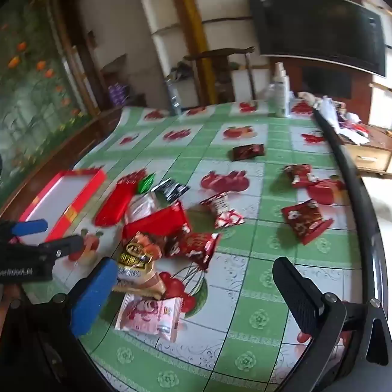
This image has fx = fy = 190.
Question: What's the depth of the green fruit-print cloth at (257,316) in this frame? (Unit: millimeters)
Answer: 156

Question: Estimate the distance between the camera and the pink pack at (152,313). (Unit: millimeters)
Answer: 162

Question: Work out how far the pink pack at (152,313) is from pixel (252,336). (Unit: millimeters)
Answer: 106

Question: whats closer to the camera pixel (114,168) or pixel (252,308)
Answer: pixel (252,308)

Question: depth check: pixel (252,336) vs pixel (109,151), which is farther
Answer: pixel (109,151)

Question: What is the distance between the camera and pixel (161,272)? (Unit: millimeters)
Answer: 222

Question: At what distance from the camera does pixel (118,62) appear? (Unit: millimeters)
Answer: 1370

